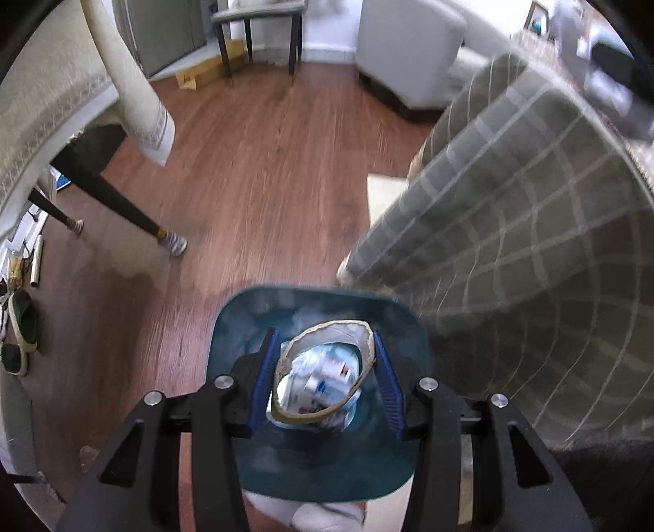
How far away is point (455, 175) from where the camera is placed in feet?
0.607

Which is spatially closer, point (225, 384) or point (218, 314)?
point (225, 384)

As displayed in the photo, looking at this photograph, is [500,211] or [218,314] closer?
[500,211]

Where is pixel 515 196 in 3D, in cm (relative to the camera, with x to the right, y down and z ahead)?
(15.0, -5.8, 14.8)

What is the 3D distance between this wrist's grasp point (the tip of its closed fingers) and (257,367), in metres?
0.052

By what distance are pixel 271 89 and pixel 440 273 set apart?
1153 millimetres

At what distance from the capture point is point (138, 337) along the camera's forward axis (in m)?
0.474

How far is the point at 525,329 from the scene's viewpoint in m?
0.182

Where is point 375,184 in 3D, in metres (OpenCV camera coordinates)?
(0.149, -0.254, 0.699)

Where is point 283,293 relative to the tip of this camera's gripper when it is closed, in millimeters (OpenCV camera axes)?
(-43, -11, 128)

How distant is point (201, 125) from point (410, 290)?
3.276 ft

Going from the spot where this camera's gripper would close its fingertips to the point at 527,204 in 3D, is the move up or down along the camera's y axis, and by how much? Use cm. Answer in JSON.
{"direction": "up", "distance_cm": 8.5}

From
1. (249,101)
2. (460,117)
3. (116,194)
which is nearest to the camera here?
(460,117)

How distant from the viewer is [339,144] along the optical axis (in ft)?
2.533

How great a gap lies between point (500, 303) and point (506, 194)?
87 mm

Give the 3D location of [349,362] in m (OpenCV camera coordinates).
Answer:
(0.050, 0.188, 0.489)

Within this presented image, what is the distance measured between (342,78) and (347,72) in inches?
4.62

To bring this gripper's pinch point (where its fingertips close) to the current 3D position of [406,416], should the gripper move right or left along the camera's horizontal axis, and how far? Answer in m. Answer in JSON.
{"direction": "right", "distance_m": 0.025}

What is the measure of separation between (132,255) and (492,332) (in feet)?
2.684

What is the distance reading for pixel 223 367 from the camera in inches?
9.45

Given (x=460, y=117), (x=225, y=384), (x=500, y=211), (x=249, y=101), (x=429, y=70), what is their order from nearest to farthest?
(x=225, y=384) < (x=500, y=211) < (x=460, y=117) < (x=429, y=70) < (x=249, y=101)

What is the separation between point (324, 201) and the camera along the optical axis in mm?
662

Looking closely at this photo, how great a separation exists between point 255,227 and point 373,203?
324mm

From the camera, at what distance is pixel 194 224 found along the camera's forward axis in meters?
0.611

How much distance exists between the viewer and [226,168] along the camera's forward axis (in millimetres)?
700

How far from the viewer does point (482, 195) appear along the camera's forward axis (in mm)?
178

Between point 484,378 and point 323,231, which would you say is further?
point 323,231
